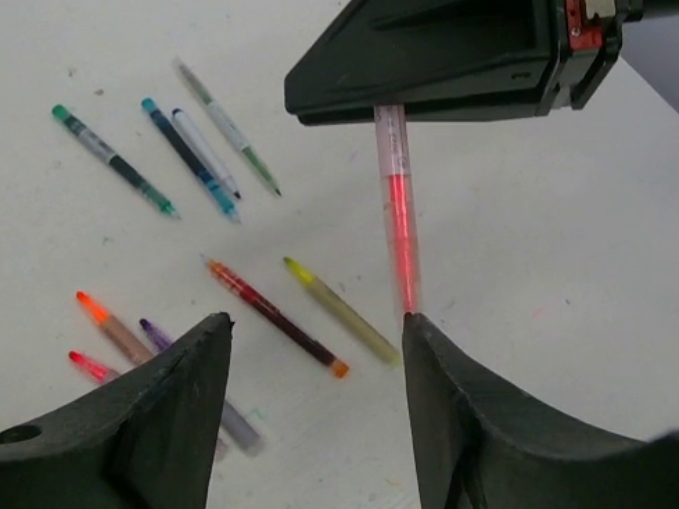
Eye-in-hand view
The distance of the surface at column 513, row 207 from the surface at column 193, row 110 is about 27 cm.
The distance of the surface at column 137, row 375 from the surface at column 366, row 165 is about 35 cm.
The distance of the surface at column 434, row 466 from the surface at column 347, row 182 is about 34 cm.
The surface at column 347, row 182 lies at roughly 42 cm from the camera.
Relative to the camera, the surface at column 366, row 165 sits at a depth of 43 cm.
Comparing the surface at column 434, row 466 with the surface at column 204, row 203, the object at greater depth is the surface at column 204, row 203.
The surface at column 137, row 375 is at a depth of 10 cm.
